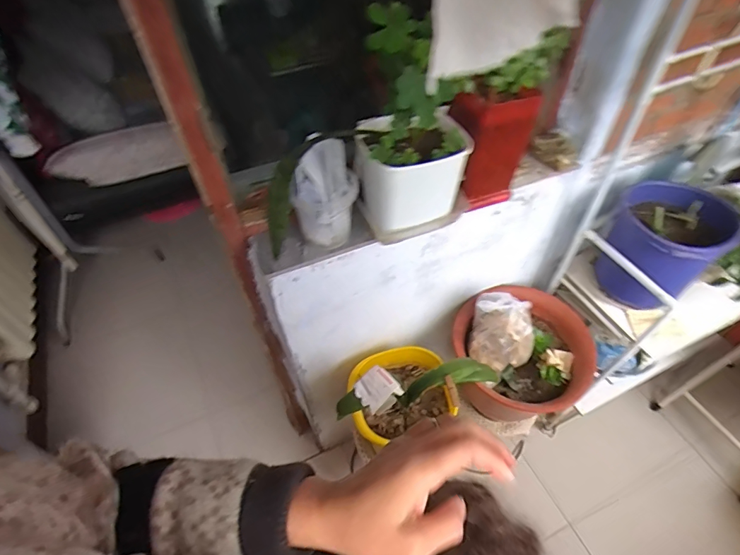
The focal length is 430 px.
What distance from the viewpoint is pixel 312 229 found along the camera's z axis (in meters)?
0.697

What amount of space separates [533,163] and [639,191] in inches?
10.78

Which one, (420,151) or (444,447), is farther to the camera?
(420,151)

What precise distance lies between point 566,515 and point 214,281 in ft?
4.947

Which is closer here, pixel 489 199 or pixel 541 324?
pixel 489 199

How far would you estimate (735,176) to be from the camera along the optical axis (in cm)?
125.0

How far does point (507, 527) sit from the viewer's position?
1.108ft

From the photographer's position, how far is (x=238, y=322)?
177.0 cm

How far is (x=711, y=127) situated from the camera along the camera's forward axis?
1031 millimetres

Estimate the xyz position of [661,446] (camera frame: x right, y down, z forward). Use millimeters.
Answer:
(1002, 584, 1460)

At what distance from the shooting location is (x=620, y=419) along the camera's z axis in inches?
59.75

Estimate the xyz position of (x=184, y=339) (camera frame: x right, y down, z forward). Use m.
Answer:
(-0.738, 0.251, 1.725)

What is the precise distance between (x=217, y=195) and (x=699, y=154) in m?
1.088

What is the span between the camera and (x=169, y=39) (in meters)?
0.577

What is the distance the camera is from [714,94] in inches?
39.27

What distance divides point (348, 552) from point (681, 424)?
169.5 centimetres

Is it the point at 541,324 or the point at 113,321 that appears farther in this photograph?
the point at 113,321

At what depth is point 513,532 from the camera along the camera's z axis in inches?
13.34

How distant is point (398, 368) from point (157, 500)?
30.89 inches

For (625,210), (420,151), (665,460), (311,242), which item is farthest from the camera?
(665,460)

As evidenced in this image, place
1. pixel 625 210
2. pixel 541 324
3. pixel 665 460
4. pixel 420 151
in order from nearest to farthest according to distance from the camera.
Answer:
pixel 420 151 < pixel 625 210 < pixel 541 324 < pixel 665 460

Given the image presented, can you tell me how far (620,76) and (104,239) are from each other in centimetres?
178.1

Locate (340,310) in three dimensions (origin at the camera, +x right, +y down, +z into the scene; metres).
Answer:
(-0.061, 0.068, 0.885)
